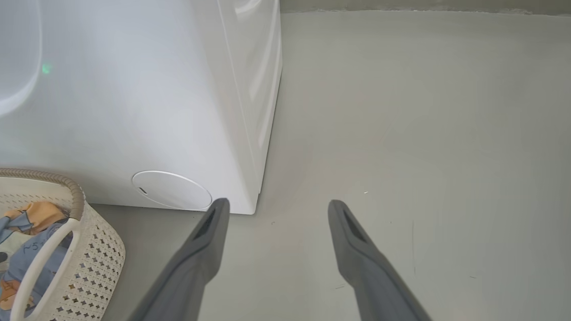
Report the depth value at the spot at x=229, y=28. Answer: 8.5 inches
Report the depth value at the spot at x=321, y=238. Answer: 14.9 inches
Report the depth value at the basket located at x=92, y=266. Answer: 11.4 inches
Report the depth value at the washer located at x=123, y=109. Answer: 8.6 inches
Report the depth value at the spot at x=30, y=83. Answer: 7.9 inches
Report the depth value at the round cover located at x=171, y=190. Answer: 13.2 inches
